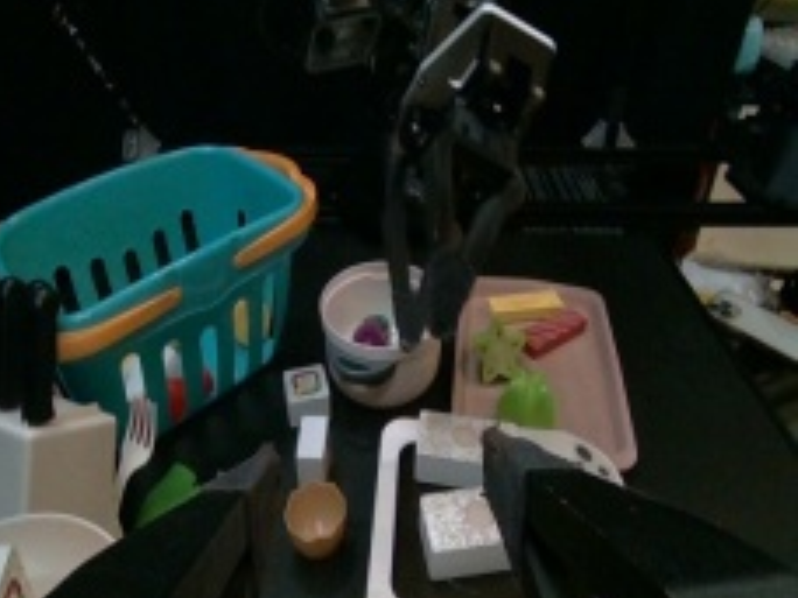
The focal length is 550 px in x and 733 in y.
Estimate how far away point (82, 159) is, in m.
0.713
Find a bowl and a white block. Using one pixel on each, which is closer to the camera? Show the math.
Bowl: at (313, 512), depth ≈ 37.5 cm
White block: at (460, 533), depth ≈ 32.2 cm
Depths: 32.2 < 37.5
Closer to the camera: white block
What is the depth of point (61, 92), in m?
0.667
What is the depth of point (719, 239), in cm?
95.9
